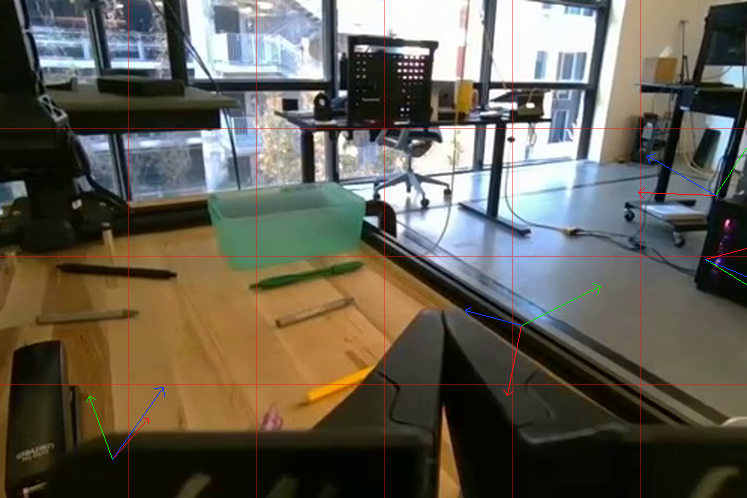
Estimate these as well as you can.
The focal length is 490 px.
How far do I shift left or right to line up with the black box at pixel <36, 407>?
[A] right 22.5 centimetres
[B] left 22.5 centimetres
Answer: B
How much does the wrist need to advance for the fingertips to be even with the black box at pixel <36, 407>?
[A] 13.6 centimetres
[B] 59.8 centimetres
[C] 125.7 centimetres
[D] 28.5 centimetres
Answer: A
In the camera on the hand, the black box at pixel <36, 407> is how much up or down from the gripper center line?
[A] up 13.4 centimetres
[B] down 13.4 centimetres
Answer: B
